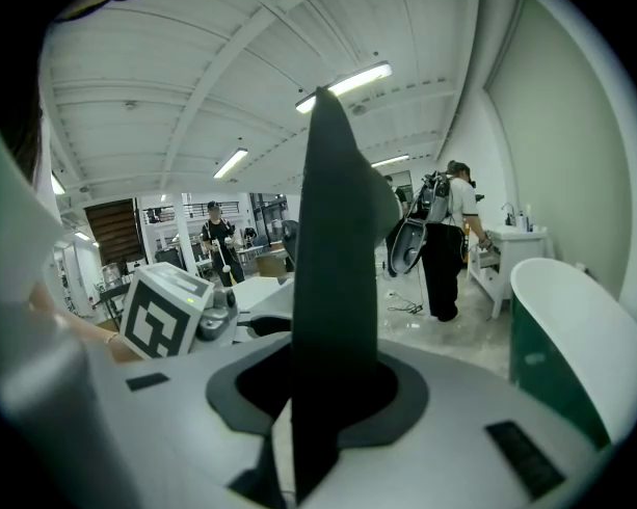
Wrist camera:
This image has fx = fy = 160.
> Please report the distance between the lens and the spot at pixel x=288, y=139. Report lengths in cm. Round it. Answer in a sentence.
The camera is separated from the spot at pixel x=288, y=139 by 266 centimeters.
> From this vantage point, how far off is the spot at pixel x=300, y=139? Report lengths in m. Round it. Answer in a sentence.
Along the camera's viewing axis, the spot at pixel x=300, y=139 is 2.72 meters out.
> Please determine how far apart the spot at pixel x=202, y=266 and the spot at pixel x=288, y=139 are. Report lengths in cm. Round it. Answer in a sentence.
A straight line from the spot at pixel x=202, y=266 to the spot at pixel x=288, y=139 would be 356 centimeters long.
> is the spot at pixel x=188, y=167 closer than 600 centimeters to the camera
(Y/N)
Y
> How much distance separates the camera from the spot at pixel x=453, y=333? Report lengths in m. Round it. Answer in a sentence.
The camera sees the spot at pixel x=453, y=333 at a depth of 1.00 meters.
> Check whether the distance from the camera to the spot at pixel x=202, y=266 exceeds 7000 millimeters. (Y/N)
N
